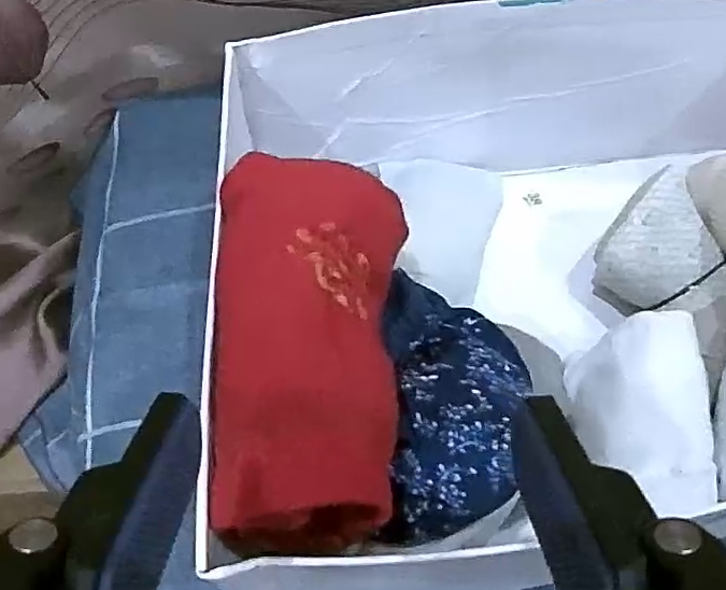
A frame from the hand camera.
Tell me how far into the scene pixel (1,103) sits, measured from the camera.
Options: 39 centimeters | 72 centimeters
39 centimeters
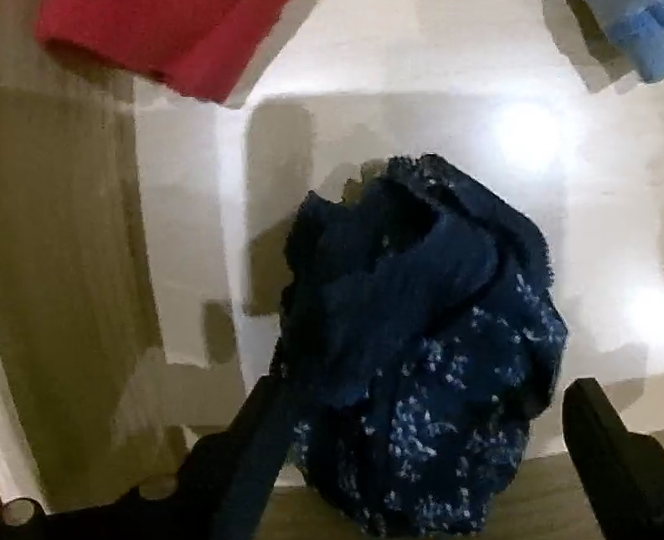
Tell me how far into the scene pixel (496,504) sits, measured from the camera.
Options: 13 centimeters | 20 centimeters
13 centimeters
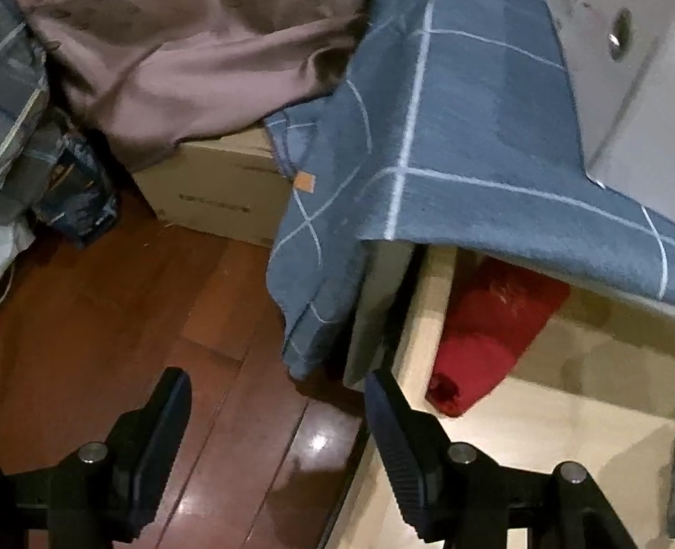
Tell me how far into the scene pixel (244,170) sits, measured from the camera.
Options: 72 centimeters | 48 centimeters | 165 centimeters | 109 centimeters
48 centimeters
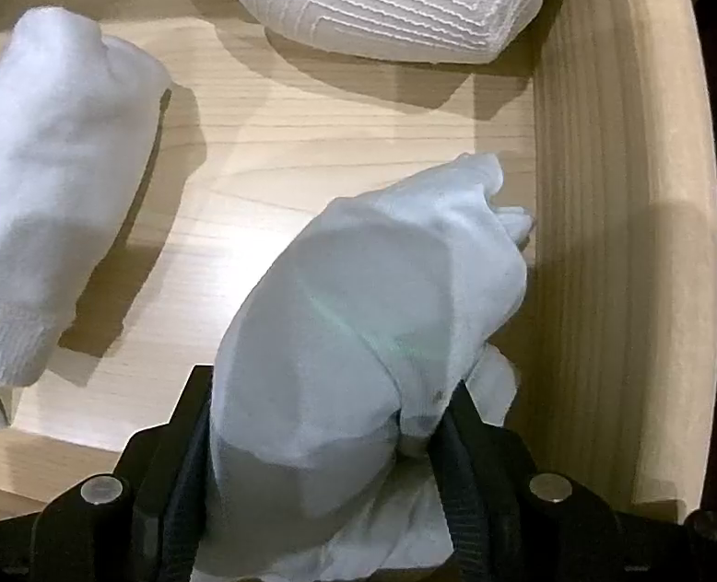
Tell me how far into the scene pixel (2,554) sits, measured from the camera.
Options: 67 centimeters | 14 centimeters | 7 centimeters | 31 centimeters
7 centimeters
